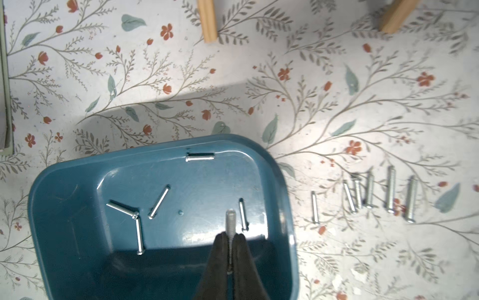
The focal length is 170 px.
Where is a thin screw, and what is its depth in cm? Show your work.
Location: (391, 180)
Opposite edges: (390, 212), (391, 165)
Size in the image = sqrt((391 - 390)^2 + (212 - 165)^2) = 47 px
Real size ≈ 4.7 cm
Depth = focal length * real size / size in the image = 170 * 4.7 / 47 = 17.0 cm
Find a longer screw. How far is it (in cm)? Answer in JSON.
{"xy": [370, 191], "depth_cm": 18.1}
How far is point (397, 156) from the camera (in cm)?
17.9
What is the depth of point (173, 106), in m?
0.20
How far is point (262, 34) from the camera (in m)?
0.18
